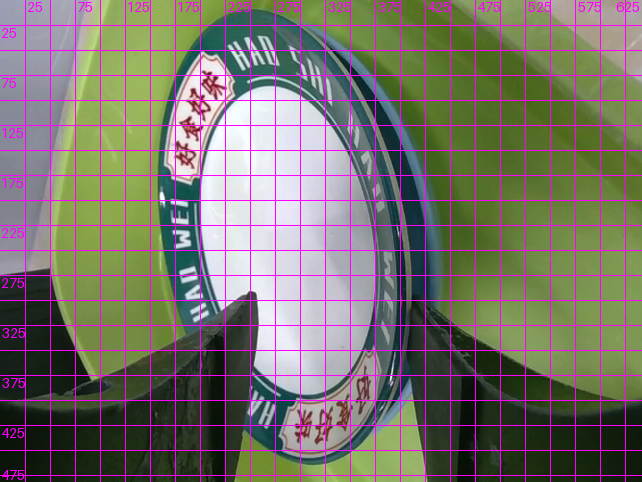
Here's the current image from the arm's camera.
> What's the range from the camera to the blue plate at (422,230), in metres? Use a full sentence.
Judging by eye, the blue plate at (422,230) is 0.145 meters from the camera.
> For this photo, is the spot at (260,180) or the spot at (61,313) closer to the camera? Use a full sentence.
Of the spot at (260,180) and the spot at (61,313), the one in front from the camera's view is the spot at (260,180).
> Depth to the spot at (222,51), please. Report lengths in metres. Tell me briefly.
The spot at (222,51) is at a depth of 0.195 meters.
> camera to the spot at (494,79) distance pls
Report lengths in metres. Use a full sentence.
Relative to the camera, the spot at (494,79) sits at a depth of 0.162 meters.
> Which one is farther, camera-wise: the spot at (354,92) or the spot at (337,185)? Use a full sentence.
Ranking the spot at (354,92) and the spot at (337,185) by depth, the farther comes out as the spot at (337,185).
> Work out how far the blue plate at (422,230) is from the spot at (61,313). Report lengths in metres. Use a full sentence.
The distance of the blue plate at (422,230) from the spot at (61,313) is about 0.235 meters.
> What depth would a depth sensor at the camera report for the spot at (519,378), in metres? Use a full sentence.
The camera sees the spot at (519,378) at a depth of 0.077 meters.
